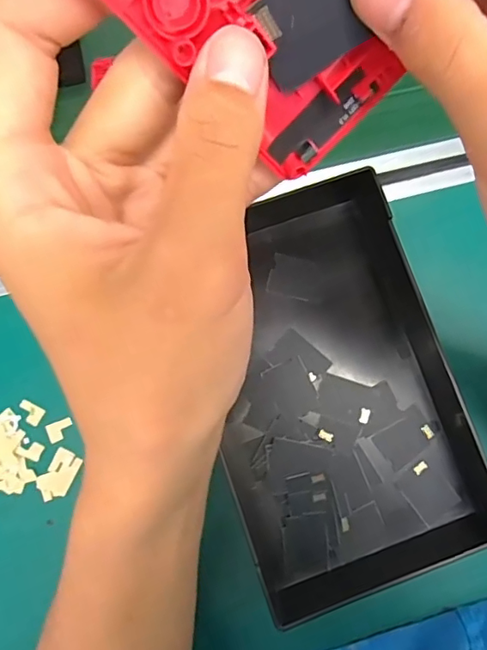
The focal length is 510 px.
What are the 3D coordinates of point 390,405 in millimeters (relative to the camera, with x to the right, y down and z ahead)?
(107, 58, 364)

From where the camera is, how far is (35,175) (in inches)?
5.15

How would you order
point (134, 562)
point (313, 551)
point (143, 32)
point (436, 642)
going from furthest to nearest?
point (436, 642)
point (313, 551)
point (134, 562)
point (143, 32)

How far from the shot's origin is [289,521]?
0.350 metres

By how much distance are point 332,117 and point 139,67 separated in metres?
0.064

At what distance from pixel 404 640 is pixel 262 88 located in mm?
410

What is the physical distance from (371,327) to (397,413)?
0.214 feet

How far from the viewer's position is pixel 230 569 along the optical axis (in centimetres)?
38.6

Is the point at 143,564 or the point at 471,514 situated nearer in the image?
the point at 143,564

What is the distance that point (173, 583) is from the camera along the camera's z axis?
212 millimetres

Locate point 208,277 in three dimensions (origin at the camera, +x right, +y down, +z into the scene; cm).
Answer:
(-0.8, -1.2, 12.5)

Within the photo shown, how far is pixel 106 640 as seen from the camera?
21.5cm

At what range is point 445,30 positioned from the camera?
0.123 meters

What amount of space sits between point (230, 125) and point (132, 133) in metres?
0.037

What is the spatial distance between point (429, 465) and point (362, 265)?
154mm

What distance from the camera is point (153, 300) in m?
0.127

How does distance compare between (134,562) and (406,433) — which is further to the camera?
(406,433)

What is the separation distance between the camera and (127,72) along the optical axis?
145 millimetres

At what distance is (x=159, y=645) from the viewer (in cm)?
23.5

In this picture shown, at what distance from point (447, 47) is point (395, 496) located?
1.003ft

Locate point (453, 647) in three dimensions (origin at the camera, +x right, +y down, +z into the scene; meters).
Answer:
(0.160, 0.246, 0.384)

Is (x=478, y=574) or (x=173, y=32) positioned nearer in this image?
(x=173, y=32)

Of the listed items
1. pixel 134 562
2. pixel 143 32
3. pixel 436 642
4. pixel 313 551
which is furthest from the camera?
pixel 436 642
